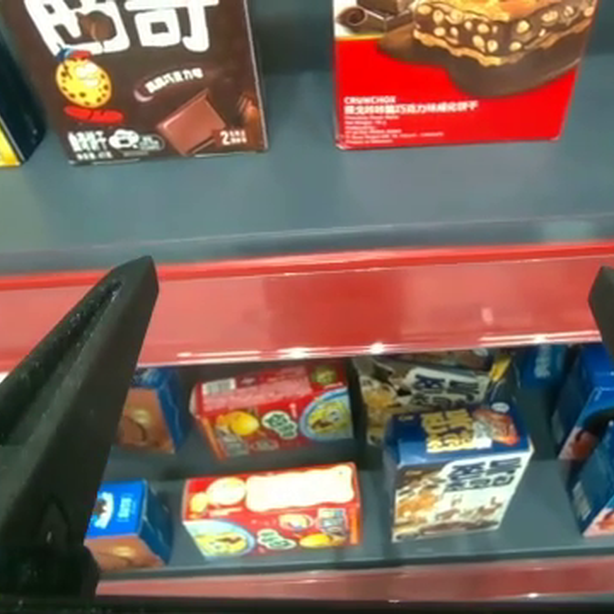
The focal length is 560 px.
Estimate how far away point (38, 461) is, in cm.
7.5
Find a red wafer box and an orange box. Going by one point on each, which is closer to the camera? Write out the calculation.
Red wafer box: at (456, 67), depth ≈ 22.1 cm
Orange box: at (266, 512), depth ≈ 45.5 cm
Compare the depths: 22.1 < 45.5
Closer: red wafer box
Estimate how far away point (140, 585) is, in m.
0.508
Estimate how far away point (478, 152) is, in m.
0.246
